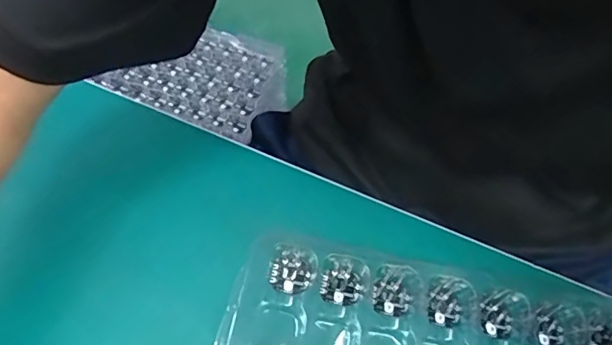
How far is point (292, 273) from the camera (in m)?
0.308
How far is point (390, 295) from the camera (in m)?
0.305
